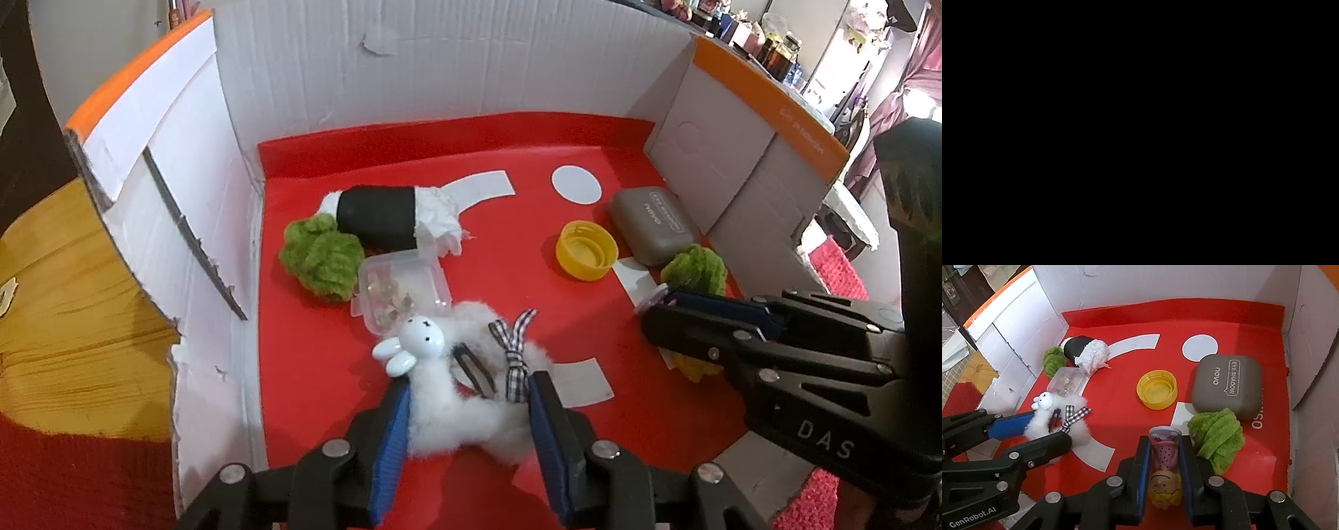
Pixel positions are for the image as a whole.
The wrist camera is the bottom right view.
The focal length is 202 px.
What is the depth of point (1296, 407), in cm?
12.2
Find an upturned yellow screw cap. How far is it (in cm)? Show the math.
Pixel: (1157, 392)
Opposite edges: (1137, 394), (1176, 386)
Span in the image = sqrt((1176 - 1137)**2 + (394 - 386)**2) = 40 px
Real span ~ 3.1 cm
Depth = focal length * real span / span in the image = 202 * 3.1 / 40 = 15.7 cm
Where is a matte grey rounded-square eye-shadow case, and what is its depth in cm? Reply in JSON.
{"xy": [1227, 387], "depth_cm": 12.6}
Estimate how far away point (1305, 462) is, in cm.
9.2
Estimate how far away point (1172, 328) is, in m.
0.195
